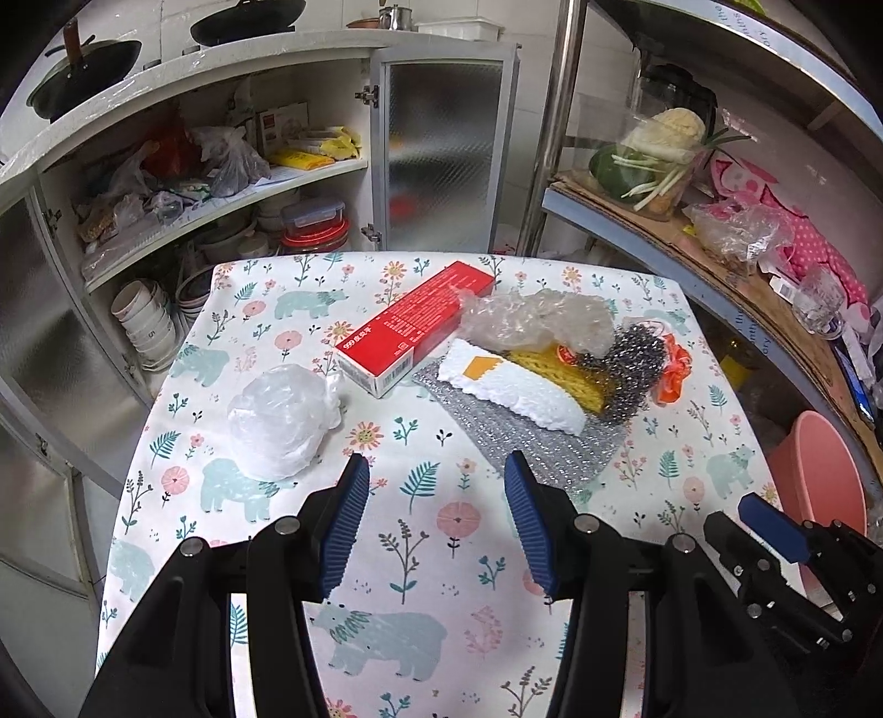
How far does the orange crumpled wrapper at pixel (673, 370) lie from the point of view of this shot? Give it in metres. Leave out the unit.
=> 0.209
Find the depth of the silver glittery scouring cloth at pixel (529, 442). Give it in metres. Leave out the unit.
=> 0.193
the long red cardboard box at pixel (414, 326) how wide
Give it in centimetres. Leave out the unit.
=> 4.4
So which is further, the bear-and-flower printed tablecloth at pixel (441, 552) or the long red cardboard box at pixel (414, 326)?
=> long red cardboard box
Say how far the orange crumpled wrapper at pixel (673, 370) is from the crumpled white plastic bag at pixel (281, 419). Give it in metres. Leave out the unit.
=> 0.256
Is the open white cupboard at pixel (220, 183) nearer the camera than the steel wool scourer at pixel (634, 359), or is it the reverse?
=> steel wool scourer
